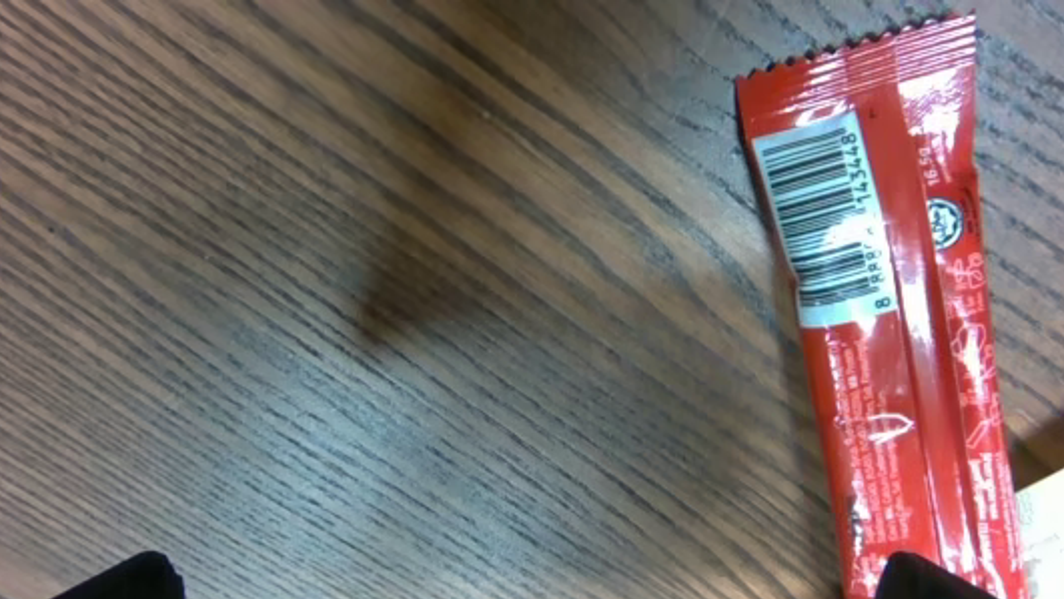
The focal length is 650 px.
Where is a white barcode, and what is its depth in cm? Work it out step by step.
Position in the image: (816, 169)
Opposite edges: (803, 126), (855, 320)
Apparent span = √((855 - 803)² + (320 - 126)²) = 201 px
Actual span ≈ 3.3 cm
Distance from the camera = focal length · actual span / apparent span = 650 · 3.3 / 201 = 10.7 cm
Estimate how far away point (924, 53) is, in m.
0.098
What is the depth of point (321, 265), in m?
0.122
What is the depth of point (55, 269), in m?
0.127
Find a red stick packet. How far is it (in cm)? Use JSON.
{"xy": [856, 141], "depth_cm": 10.1}
